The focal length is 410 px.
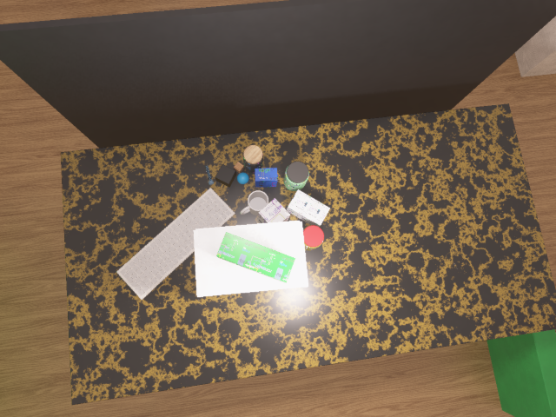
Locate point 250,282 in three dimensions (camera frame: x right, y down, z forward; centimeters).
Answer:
(-7.0, 19.0, 105.4)

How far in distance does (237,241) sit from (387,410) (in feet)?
4.815

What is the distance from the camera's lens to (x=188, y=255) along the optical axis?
4.719 ft

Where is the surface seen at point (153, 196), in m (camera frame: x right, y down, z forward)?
(-0.448, -0.042, 1.482)

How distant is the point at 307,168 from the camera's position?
140.4 cm

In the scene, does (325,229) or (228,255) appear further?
(325,229)

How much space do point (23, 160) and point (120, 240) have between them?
1061 millimetres

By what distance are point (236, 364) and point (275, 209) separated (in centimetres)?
54.8

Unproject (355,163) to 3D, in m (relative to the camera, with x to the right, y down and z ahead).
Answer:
(0.292, -0.168, 1.548)

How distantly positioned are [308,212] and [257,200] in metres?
0.199

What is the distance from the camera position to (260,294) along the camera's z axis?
144.0cm

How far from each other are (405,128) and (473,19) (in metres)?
0.421

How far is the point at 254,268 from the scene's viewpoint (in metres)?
0.993

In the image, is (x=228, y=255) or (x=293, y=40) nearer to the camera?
(x=228, y=255)

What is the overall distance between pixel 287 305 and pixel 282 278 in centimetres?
47.7

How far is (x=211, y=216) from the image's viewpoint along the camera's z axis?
1.463 metres

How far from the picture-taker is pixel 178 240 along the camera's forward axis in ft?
4.739

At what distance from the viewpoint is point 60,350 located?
1952mm

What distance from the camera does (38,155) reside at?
83.41 inches

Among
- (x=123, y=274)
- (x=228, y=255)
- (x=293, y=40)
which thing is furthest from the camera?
(x=123, y=274)

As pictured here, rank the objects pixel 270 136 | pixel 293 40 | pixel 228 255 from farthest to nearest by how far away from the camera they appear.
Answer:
pixel 270 136
pixel 293 40
pixel 228 255

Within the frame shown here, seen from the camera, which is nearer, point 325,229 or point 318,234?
point 318,234

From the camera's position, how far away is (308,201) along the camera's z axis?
1434 mm
